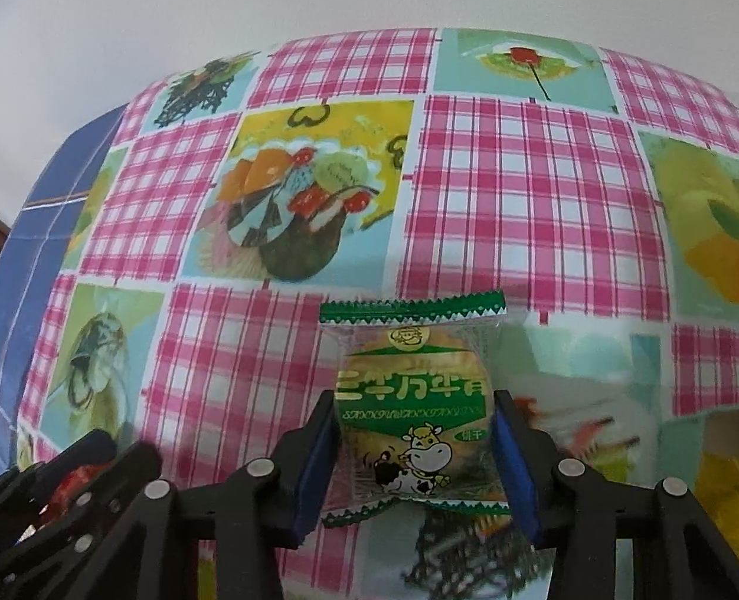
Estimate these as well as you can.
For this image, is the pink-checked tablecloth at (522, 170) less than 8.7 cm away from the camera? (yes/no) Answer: no
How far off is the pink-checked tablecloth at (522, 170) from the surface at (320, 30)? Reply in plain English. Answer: The distance separating the surface at (320, 30) and the pink-checked tablecloth at (522, 170) is roughly 20.7 cm.
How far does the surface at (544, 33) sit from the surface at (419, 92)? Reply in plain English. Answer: The surface at (544, 33) lies at a distance from the surface at (419, 92) of about 12.3 cm.
